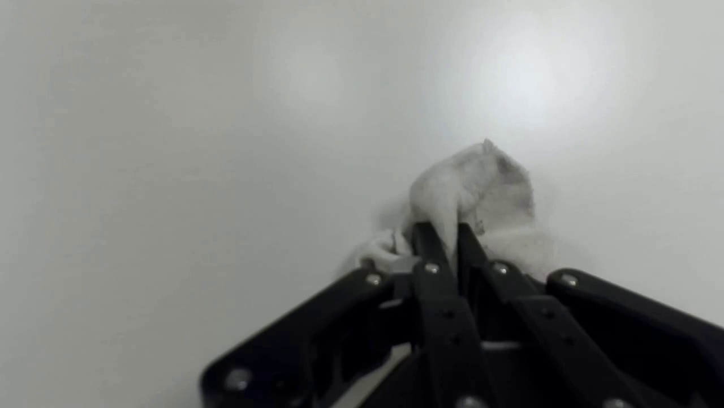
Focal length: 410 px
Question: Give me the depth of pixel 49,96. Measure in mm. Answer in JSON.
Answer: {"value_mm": 170}

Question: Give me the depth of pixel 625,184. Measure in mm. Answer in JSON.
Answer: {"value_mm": 195}

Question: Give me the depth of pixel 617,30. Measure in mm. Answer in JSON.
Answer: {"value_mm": 208}

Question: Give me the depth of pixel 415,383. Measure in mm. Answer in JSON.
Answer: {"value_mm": 85}

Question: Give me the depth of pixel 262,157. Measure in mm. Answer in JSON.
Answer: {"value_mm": 176}

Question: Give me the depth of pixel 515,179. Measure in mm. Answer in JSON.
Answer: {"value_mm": 166}

